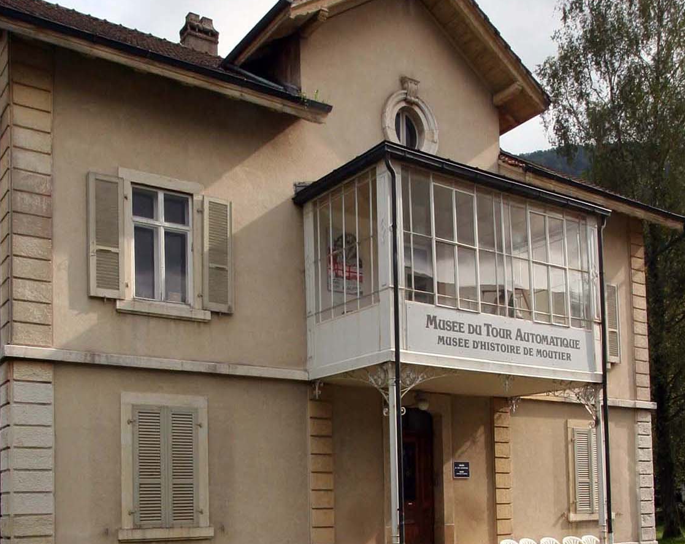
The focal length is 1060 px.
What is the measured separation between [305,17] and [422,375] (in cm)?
552

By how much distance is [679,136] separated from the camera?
2524 cm

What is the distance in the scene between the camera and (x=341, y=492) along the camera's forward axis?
15.2m

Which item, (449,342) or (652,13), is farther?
(652,13)

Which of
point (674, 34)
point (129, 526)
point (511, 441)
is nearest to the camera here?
point (129, 526)

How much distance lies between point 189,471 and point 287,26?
655 centimetres

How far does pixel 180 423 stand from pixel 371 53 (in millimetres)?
6730

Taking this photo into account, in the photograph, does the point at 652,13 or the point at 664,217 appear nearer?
the point at 664,217

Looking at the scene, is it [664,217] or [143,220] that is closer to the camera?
[143,220]

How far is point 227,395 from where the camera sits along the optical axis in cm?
1416

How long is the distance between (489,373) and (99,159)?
5.98 m

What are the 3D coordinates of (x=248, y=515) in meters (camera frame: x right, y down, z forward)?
(-1.24, 3.21, 14.02)

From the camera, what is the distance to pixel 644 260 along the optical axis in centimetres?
2149

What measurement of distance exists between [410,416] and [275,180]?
4423 mm

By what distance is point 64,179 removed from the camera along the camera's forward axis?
13.2 metres

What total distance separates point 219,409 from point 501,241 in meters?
4.72

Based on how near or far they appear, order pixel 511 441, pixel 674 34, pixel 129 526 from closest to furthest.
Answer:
1. pixel 129 526
2. pixel 511 441
3. pixel 674 34

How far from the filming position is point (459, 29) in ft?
58.3

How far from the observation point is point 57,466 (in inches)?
494

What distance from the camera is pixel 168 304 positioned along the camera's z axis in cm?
1377

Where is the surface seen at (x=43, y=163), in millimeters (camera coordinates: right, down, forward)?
(-3664, -1328, 13045)

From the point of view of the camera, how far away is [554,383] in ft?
52.7

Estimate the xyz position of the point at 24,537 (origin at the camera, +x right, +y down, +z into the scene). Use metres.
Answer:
(-3.62, 3.01, 12.08)
